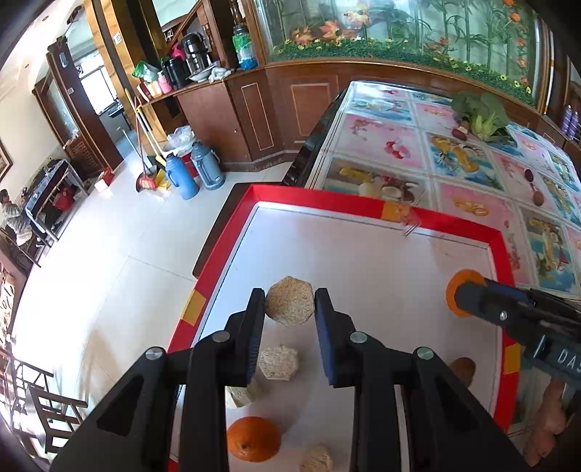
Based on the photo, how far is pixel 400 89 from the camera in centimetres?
42.2

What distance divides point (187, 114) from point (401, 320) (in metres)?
1.594

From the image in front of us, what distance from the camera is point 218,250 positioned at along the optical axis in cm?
17.0

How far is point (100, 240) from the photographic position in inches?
57.79

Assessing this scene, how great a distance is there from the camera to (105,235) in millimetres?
1492

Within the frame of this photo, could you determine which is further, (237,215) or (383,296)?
(237,215)

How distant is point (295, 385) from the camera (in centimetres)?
12.5

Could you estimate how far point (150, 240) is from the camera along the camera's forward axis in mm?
1324

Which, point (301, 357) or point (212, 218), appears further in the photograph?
point (212, 218)

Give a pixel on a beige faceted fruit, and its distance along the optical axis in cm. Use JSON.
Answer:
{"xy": [289, 305], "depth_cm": 11.6}

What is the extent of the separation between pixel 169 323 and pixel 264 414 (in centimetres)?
106.6

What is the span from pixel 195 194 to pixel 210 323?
151.5 centimetres

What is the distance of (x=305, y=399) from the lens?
0.119 metres

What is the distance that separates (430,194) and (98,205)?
2894 mm

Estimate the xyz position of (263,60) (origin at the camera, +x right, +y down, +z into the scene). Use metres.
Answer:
(-0.138, -1.019, 0.969)

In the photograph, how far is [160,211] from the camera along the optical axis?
4.893 ft

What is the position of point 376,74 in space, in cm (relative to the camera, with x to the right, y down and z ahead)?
(45.0, -84.5, 84.6)

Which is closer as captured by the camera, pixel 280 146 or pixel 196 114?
pixel 196 114
